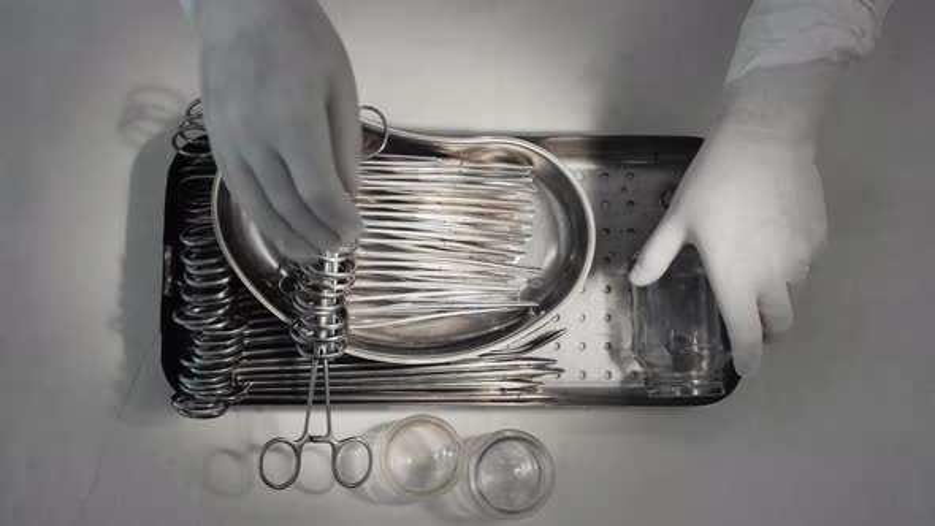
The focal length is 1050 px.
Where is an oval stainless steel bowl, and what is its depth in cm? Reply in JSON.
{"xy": [466, 333], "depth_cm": 68.3}
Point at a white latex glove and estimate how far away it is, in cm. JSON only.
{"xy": [751, 205], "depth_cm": 65.0}
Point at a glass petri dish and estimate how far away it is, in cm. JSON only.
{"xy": [511, 474], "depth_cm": 68.7}
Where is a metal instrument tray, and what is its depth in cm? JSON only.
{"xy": [590, 312], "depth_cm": 69.6}
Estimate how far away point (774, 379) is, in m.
0.715
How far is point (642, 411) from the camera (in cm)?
70.4
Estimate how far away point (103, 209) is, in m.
0.721
